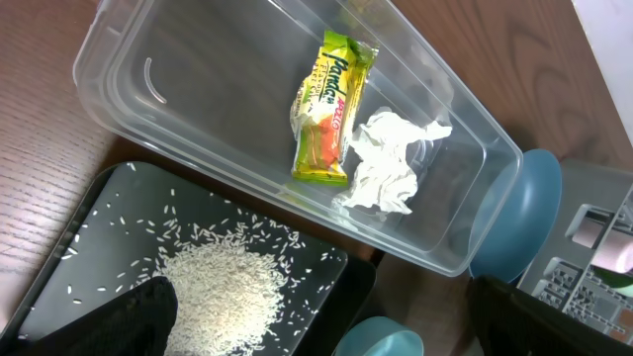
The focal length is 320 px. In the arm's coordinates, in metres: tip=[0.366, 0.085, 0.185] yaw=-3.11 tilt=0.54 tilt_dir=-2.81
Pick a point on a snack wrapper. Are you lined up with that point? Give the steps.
Snack wrapper: at (326, 104)
Spot straight below the gripper: (201, 160)
Error right in the picture ≈ 0.091 m
Error up in the picture ≈ 0.041 m
Picture right, in the arm's axes = (cos(yaw), sin(yaw)) = (cos(-3.11), sin(-3.11)) = (-1.000, -0.032)
Picture up, in the arm's axes = (-sin(yaw), cos(yaw)) = (0.032, -1.000)
Move = error right · picture right + error up · picture up = 0.091 · (-1.000, -0.032) + 0.041 · (0.032, -1.000) = (-0.090, -0.044) m
New position = tip + move = (0.366, 0.085) + (-0.090, -0.044) = (0.276, 0.041) m
Length of the move = √((-0.090)² + (-0.044)²) = 0.100 m
Lined up (within 0.02 m)? 0.100 ≥ 0.02, so no
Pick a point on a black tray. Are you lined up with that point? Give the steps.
Black tray: at (129, 193)
Spot straight below the gripper: (201, 160)
Error right in the picture ≈ -0.053 m
Error up in the picture ≈ -0.021 m
Picture right, in the arm's axes = (cos(yaw), sin(yaw)) = (cos(-3.11), sin(-3.11)) = (-1.000, -0.032)
Picture up, in the arm's axes = (-sin(yaw), cos(yaw)) = (0.032, -1.000)
Move = error right · picture right + error up · picture up = -0.053 · (-1.000, -0.032) + (-0.021) · (0.032, -1.000) = (0.052, 0.023) m
New position = tip + move = (0.366, 0.085) + (0.052, 0.023) = (0.418, 0.108) m
Length of the move = √(0.052² + 0.023²) = 0.057 m
Lined up (within 0.02 m)? 0.057 ≥ 0.02, so no
